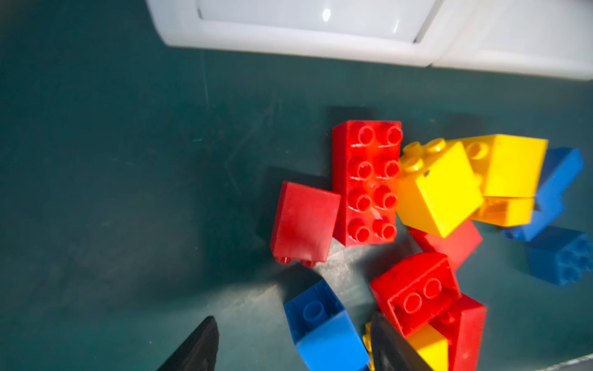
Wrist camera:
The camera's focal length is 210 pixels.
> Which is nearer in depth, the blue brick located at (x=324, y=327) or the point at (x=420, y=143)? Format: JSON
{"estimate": "blue brick located at (x=324, y=327)"}
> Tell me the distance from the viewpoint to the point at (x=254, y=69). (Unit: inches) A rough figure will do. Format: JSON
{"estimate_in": 4}
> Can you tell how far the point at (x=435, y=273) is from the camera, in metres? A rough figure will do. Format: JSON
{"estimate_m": 0.14}
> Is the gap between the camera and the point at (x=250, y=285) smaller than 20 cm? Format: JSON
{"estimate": true}
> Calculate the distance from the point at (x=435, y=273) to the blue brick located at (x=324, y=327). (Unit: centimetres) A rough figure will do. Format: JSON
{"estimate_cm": 8}
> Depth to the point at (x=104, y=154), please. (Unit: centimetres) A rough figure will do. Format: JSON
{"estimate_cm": 10}
